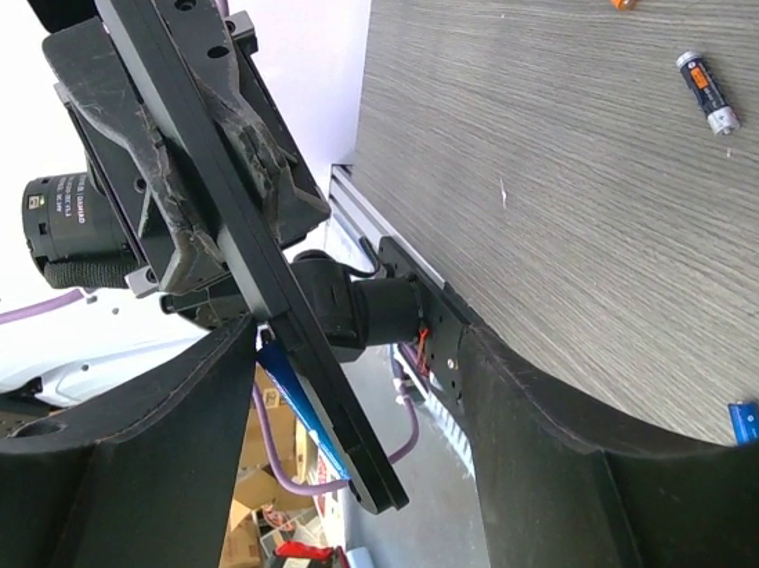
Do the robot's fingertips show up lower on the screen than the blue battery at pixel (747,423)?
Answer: no
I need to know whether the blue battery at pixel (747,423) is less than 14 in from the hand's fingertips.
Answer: yes
